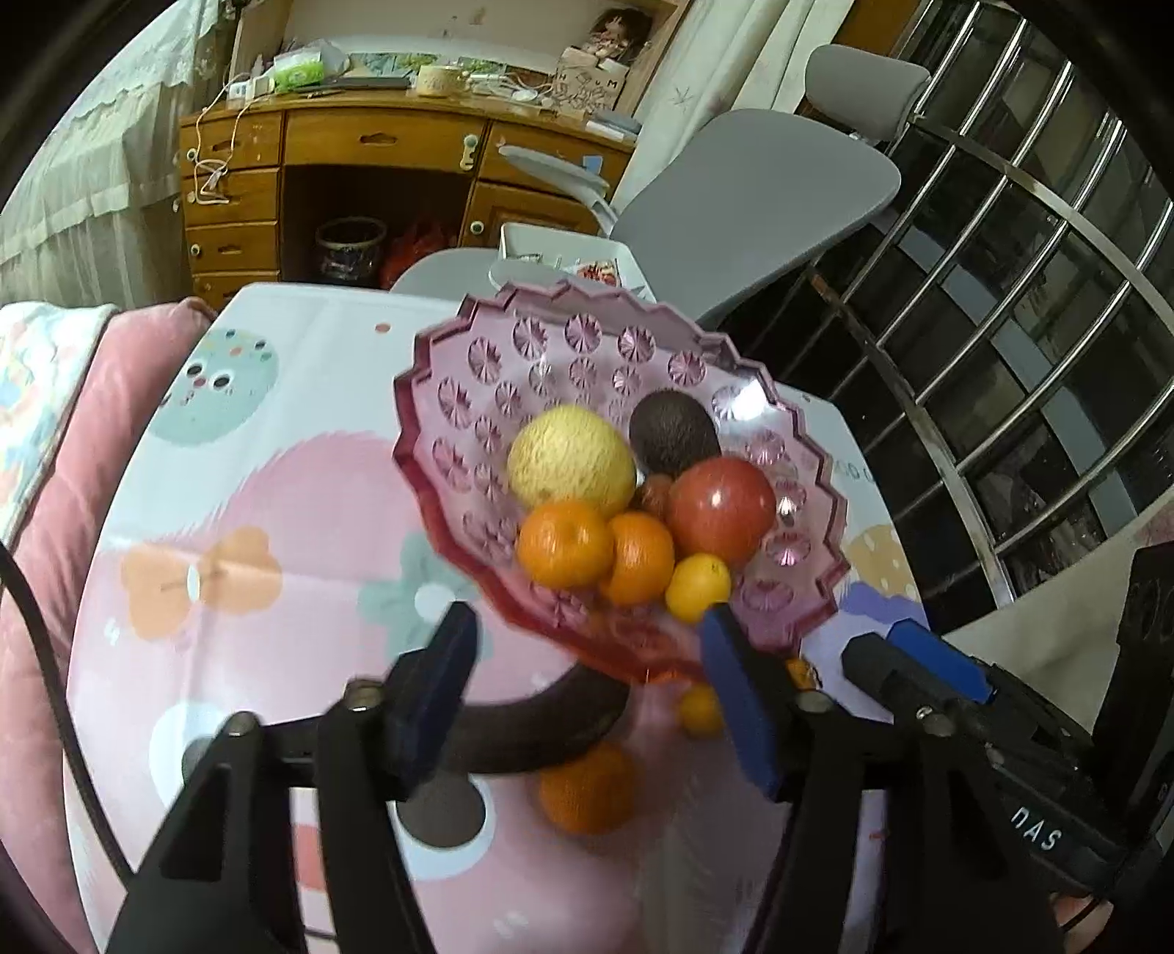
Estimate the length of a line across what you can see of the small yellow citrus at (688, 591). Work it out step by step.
True size ~ 3.4 cm
Opposite edges: (667, 607), (726, 565)
Size in pixels = sqrt((726 - 667)**2 + (607 - 565)**2) = 72 px
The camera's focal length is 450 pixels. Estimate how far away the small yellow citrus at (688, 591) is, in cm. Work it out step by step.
Depth = focal length * true size / size in pixels = 450 * 3.4 / 72 = 21.2 cm
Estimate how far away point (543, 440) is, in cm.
20.8
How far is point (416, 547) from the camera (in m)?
0.228
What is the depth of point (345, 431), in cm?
25.1
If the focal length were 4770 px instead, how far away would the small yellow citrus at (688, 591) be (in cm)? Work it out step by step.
Depth = focal length * true size / size in pixels = 4770 * 3.4 / 72 = 225.2 cm
